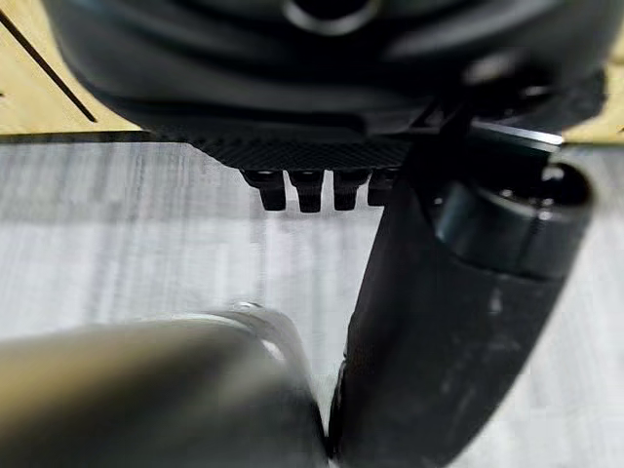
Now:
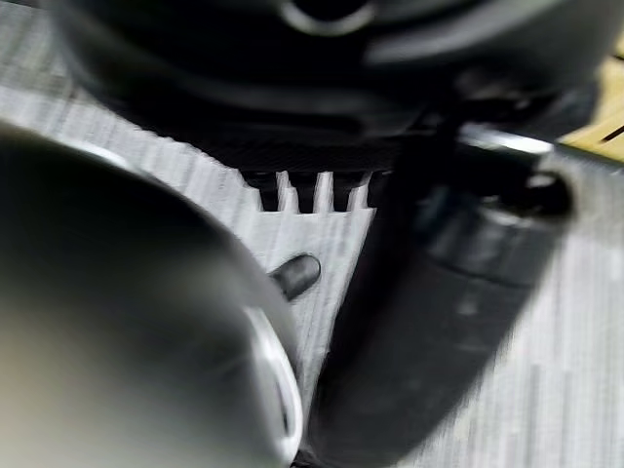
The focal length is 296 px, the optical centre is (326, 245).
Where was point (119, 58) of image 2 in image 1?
on the gripper
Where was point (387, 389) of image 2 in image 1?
on the gripper
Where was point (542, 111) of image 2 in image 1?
on the gripper
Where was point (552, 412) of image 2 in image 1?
out of view
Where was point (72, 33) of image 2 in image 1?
on the gripper
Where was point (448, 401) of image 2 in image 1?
on the gripper
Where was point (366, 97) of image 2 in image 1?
on the gripper
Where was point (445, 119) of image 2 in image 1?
on the gripper
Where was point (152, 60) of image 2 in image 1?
on the gripper
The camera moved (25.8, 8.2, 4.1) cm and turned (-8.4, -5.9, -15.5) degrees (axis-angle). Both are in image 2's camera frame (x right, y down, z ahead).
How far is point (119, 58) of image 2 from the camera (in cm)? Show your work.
Same point in image 1: it moves with the camera, so can't triangulate
Depth: about 4.5 cm
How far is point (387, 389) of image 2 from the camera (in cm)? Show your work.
Same point in image 1: it moves with the camera, so can't triangulate
Depth: about 6.8 cm
